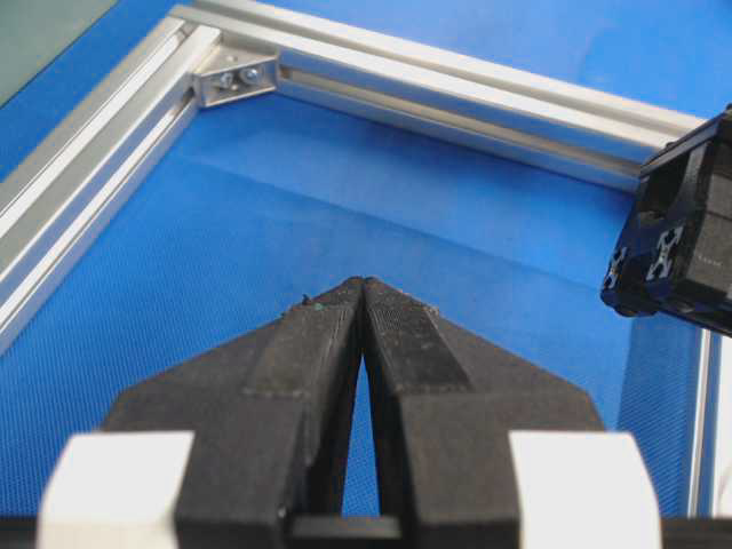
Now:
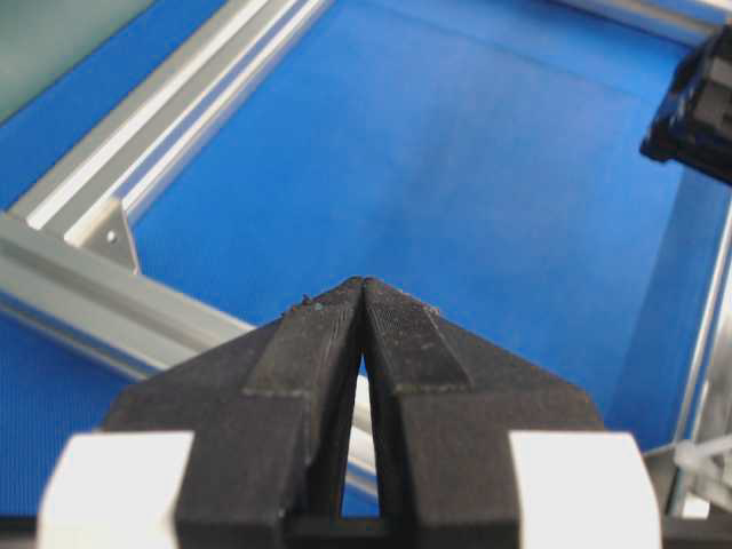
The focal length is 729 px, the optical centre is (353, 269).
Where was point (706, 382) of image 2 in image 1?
out of view
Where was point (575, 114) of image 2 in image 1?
[478, 312]
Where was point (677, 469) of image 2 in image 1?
out of view
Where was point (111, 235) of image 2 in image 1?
out of view
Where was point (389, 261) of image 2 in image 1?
out of view
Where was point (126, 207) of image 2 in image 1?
out of view
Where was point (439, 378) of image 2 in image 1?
on the gripper
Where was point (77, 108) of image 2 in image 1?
out of view
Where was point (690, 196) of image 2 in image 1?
[642, 429]
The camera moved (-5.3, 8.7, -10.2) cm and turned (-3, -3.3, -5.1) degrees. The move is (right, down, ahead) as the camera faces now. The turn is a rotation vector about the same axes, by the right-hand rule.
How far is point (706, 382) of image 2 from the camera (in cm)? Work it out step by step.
Same point in image 1: out of view, so can't triangulate
Depth by eye ≈ 26.3 cm
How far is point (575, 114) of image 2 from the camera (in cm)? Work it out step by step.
Same point in image 1: (478, 312)
Lens distortion: small
With the camera's turn undone = (478, 312) rotated by (3, 3.3, 5.1) degrees = (519, 287)
Parallax in y = 287 - 114 = 173 px
Pixels from centre = 287 - 269 = 18 px
Depth = (focal length · move down - pixels from centre · move ahead) / parallax = (729 · 8.7 - 18 · (-10.2)) / 173 = (6342.3 - (-183.6)) / 173 = 6525.9 / 173 = 37.7 cm
